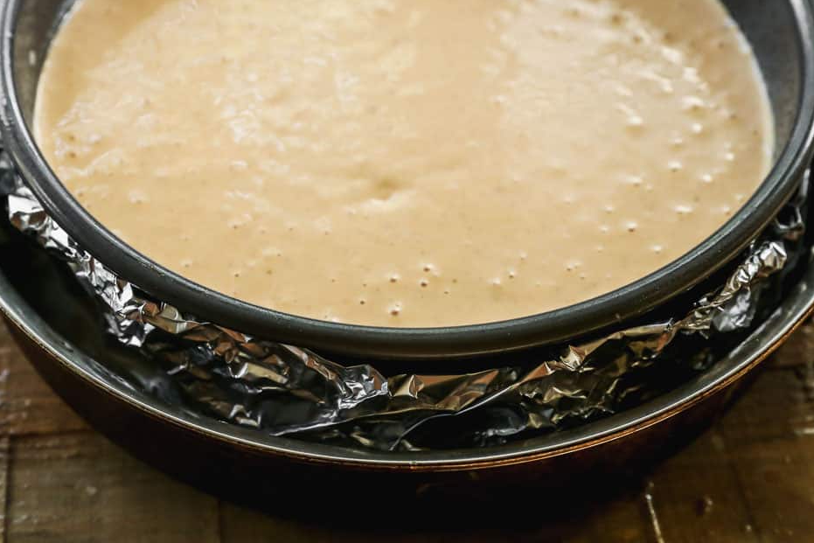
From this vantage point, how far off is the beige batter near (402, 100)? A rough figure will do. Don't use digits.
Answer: fifty-two centimetres
